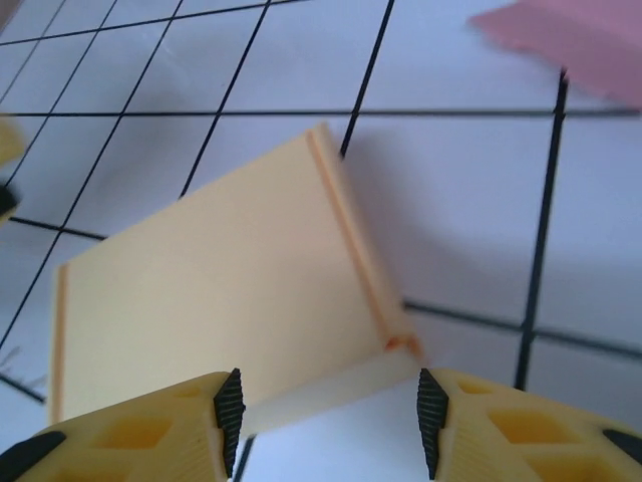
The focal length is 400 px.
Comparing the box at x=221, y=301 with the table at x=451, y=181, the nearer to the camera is the box.
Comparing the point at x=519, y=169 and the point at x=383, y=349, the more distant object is the point at x=519, y=169.
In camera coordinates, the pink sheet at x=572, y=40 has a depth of 0.186 meters.
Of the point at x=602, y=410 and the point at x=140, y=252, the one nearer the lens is the point at x=602, y=410.
